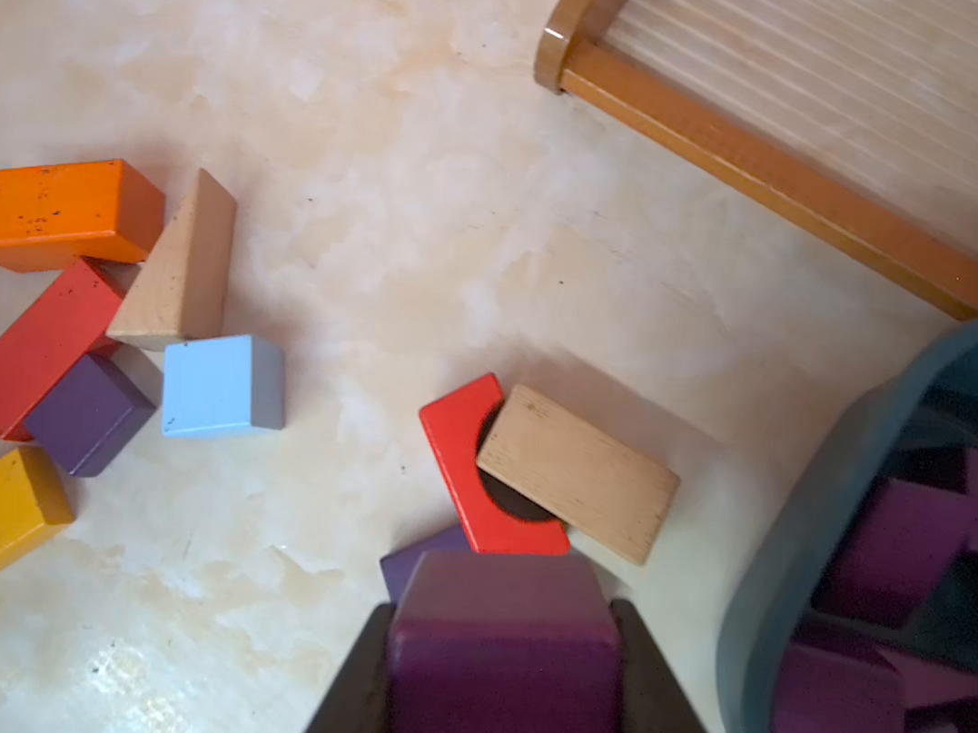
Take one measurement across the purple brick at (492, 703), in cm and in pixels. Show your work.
Physical size ≈ 2.8 cm
Edges: (390, 703), (620, 705)
Apparent size = sqrt((620 - 390)^2 + (705 - 703)^2) = 230 px
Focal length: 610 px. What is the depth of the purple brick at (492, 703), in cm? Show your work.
Depth = focal length * physical size / apparent size = 610 * 2.8 / 230 = 7.4 cm
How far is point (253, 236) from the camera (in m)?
0.25
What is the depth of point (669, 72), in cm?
26.4
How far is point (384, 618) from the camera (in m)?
0.09
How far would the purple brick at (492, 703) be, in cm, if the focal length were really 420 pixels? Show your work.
Depth = focal length * physical size / apparent size = 420 * 2.8 / 230 = 5.1 cm
